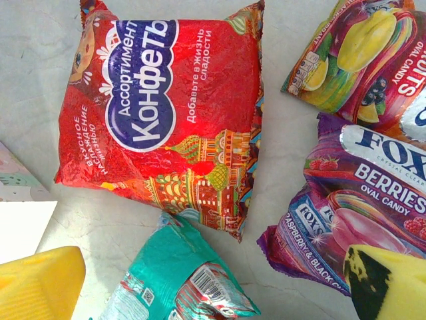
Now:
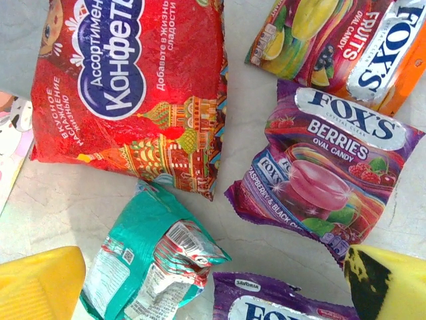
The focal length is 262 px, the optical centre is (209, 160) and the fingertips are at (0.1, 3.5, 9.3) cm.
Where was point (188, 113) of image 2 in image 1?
[220, 148]
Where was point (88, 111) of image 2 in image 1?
[115, 141]
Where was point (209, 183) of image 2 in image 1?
[238, 222]
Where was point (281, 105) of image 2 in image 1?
[324, 144]
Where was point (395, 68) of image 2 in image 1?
out of view
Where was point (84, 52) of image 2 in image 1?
[114, 81]
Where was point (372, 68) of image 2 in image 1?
out of view
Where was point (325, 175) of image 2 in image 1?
[375, 229]
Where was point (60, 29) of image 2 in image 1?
[91, 57]
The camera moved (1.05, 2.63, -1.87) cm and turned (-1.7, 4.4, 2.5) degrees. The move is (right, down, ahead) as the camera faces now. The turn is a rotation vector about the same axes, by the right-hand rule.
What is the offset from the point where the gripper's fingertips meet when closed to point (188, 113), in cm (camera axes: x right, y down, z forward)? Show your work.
Match in image 1: (220, 148)
Lens distortion: small
With the camera's turn undone = (220, 148) rotated by (1.7, -4.4, -2.5) degrees = (199, 140)
Disparity in y = 140 - 113 = 27 px
Pixels from centre = 140 - 160 = -20 px
Depth = (focal length * move down - pixels from centre * move ahead) / disparity = (262 * 2.63 - (-20) * (-1.87)) / 27 = (689.06 - 37.4) / 27 = 651.66 / 27 = 24.1 cm
Right of the camera = (x - centre x) * depth / focal length = (188 - 209) * 24.1 / 262 = -1.9 cm
Down from the camera = (y - centre y) * depth / focal length = (113 - 160) * 24.1 / 262 = -4.3 cm
From the fingertips = (right, down, depth) - fingertips = (-1.9, -4.3, 24.1) - (0.1, 3.5, 9.3) = (-2.0, -7.8, 14.8) cm
If I closed now, would that point be between the fingertips? no
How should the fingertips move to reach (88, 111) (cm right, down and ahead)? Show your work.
Match in image 1: (115, 141)
Lens distortion: small
With the camera's turn undone = (115, 141) rotated by (1.7, -4.4, -2.5) degrees = (90, 137)
Disparity in y = 137 - 111 = 26 px
Pixels from centre = 137 - 160 = -23 px
Depth = (focal length * move down - pixels from centre * move ahead) / disparity = (262 * 2.63 - (-23) * (-1.87)) / 26 = (689.06 - 43.01) / 26 = 646.05 / 26 = 24.8 cm
Right of the camera: about -11.5 cm
Down from the camera: about -4.8 cm
From the fingertips = (right, down, depth) - fingertips = (-11.5, -4.8, 24.8) - (0.1, 3.5, 9.3) = (-11.6, -8.3, 15.5) cm
If I closed now, would that point be between the fingertips? no
